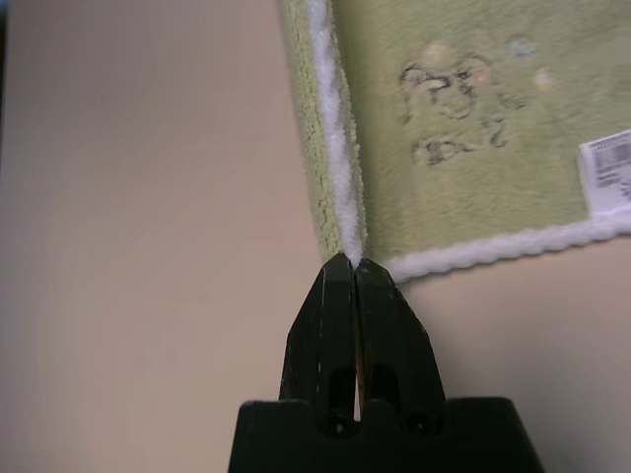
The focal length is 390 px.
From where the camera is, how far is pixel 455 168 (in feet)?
0.484

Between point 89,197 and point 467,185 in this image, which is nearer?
point 467,185

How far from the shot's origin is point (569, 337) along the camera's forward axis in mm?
159

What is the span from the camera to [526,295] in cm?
16.3

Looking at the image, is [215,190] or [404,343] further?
[215,190]

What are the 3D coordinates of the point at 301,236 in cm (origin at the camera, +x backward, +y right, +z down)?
(-17.9, -0.4, 0.1)

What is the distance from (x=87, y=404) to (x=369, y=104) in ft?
0.606

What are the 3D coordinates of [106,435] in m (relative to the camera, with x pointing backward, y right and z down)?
(-0.176, -0.092, 0.091)

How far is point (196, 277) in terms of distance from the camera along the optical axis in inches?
7.15

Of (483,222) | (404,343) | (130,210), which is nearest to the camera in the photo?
(404,343)

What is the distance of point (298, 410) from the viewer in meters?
0.064

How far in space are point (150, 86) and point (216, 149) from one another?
5.1cm

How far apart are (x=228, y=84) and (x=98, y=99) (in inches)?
2.76

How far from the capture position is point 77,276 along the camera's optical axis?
189 millimetres

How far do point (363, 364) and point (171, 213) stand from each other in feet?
0.442

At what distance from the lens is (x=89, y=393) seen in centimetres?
17.9

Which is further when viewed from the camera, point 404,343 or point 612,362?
point 612,362

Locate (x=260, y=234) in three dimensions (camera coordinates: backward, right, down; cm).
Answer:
(-18.1, -2.3, -0.1)

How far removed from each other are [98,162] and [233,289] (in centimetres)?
9.7

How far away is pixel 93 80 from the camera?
20.4 cm

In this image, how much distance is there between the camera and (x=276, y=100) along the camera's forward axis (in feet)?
0.624

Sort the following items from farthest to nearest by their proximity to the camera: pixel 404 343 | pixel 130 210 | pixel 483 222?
pixel 130 210 → pixel 483 222 → pixel 404 343

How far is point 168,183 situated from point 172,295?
0.054m
